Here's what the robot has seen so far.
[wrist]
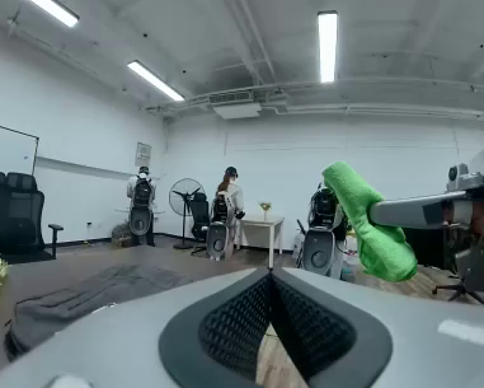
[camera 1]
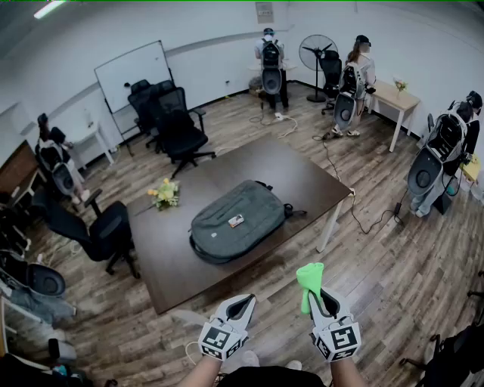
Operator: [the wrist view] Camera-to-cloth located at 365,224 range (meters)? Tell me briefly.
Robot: 0.18 meters or so.
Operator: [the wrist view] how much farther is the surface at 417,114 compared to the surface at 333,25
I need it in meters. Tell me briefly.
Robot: Roughly 1.31 meters farther from the camera.
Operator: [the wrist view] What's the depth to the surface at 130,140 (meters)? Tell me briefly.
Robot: 3.83 meters or so.
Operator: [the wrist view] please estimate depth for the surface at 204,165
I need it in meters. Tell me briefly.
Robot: The depth is 4.40 meters.
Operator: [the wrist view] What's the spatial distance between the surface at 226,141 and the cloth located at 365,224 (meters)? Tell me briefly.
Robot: It's about 4.27 meters.
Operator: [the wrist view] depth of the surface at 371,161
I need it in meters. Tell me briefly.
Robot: The surface at 371,161 sits about 3.11 meters away.
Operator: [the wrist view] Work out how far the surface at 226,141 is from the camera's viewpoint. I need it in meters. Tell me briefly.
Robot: Depth: 4.25 meters.
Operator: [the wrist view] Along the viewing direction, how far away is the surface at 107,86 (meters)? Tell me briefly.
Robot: The depth is 3.07 meters.
